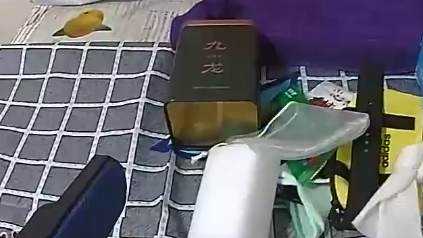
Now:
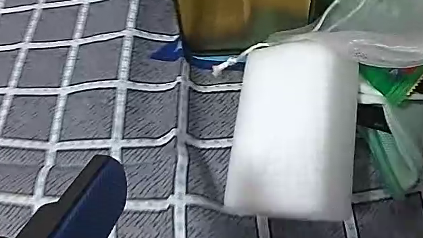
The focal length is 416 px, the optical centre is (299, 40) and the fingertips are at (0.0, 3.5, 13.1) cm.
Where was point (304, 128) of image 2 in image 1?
[238, 200]
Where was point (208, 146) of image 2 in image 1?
[183, 208]
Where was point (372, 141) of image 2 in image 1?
[292, 210]
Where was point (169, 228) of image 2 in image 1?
out of view
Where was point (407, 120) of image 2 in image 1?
[315, 196]
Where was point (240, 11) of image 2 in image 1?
[215, 120]
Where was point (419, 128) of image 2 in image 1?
[323, 202]
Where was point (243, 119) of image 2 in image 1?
[203, 192]
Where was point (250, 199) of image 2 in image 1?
out of view
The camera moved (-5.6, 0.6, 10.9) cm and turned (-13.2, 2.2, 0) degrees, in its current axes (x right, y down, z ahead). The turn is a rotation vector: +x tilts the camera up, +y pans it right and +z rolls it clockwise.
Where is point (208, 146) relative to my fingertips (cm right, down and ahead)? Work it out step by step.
Same point in image 1: (183, 208)
Lens distortion: too large to triangulate
Depth by eye ≈ 21.4 cm
Right of the camera ≈ -4.9 cm
Down from the camera ≈ 5.7 cm
From the fingertips = (right, down, depth) − fingertips = (-4.9, 5.7, 21.4) − (0.0, 3.5, 13.1) = (-4.9, 2.2, 8.3) cm
Between the fingers? no
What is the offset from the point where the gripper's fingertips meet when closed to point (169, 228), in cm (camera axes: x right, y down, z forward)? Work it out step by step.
Same point in image 1: out of view, so can't triangulate
Depth by eye ≈ 17.5 cm
Right of the camera ≈ -6.2 cm
Down from the camera ≈ 8.9 cm
From the fingertips = (right, down, depth) − fingertips = (-6.2, 8.9, 17.5) − (0.0, 3.5, 13.1) = (-6.2, 5.4, 4.4) cm
Between the fingers? no
